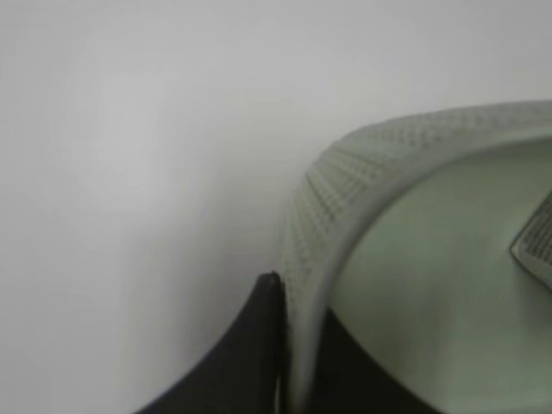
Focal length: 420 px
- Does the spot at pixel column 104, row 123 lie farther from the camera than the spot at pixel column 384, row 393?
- yep
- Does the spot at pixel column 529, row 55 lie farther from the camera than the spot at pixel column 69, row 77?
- yep
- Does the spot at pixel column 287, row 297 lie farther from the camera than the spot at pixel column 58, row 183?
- nope
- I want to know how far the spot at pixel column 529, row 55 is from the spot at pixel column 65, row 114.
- 0.313 m
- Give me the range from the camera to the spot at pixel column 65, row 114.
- 0.245 m
